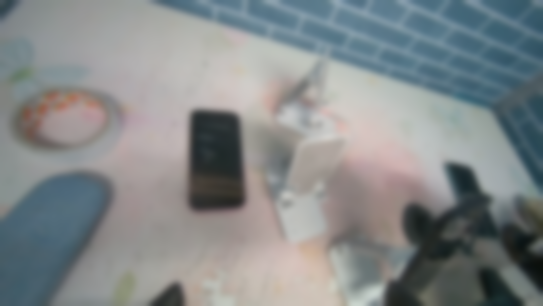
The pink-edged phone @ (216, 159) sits 22.6 centimetres from the gripper's fingertips.
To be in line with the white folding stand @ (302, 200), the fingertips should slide 3.2 centimetres to the right.
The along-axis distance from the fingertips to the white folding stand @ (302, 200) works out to 18.9 centimetres.
